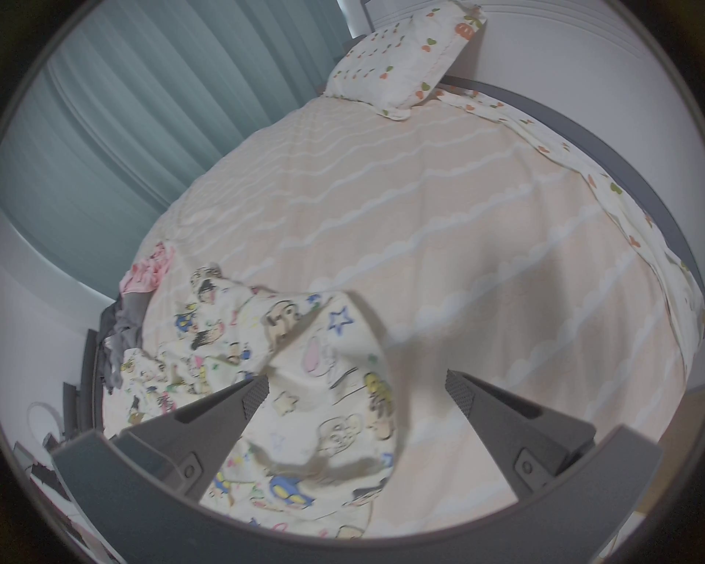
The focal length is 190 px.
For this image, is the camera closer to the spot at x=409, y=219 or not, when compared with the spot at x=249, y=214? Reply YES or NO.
YES.
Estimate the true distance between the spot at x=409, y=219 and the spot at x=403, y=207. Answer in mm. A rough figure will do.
21mm.
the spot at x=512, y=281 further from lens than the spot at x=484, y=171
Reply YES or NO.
NO.
